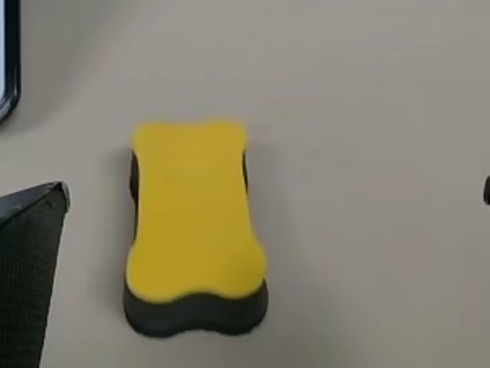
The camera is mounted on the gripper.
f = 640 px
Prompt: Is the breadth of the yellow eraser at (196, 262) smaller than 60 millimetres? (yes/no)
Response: Yes

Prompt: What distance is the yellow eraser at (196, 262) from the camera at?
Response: The camera is 0.17 metres from the yellow eraser at (196, 262).

